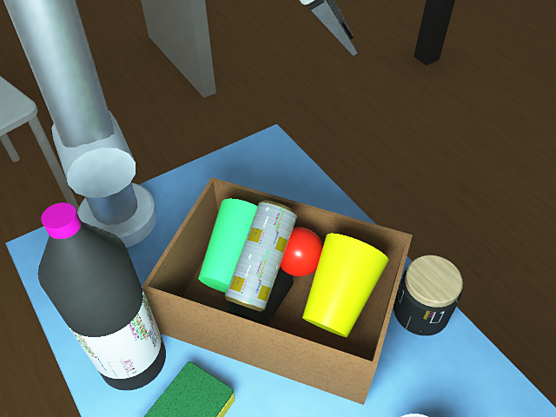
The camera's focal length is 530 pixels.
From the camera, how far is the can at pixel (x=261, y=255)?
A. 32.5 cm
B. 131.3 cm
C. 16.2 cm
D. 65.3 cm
D. 65.3 cm
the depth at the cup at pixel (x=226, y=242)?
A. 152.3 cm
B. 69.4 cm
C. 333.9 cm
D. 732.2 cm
B. 69.4 cm
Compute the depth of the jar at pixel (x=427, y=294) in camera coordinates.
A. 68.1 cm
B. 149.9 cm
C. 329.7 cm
A. 68.1 cm
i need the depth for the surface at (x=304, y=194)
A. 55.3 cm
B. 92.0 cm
B. 92.0 cm
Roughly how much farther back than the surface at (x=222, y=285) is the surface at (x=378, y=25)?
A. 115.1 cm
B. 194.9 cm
B. 194.9 cm
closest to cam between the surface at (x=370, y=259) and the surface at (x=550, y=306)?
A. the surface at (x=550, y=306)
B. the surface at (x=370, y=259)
B. the surface at (x=370, y=259)
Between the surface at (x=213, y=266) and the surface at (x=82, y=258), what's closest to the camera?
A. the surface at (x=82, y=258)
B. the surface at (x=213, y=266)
A. the surface at (x=82, y=258)
